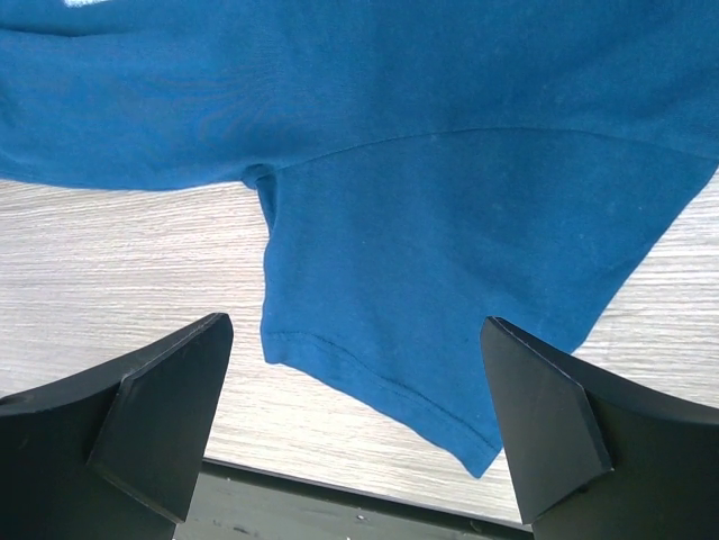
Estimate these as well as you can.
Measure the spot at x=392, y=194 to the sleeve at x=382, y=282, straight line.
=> Approximately 5.0 cm.
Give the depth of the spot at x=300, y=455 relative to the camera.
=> I'd estimate 32.7 cm.
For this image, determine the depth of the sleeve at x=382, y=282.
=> 24.4 cm, roughly.
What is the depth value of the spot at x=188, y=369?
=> Looks like 11.4 cm.
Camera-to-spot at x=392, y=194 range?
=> 22.3 cm, roughly.
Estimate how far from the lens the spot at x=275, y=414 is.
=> Close to 32.0 cm.
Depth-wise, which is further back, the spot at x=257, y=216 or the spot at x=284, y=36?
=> The spot at x=257, y=216 is more distant.
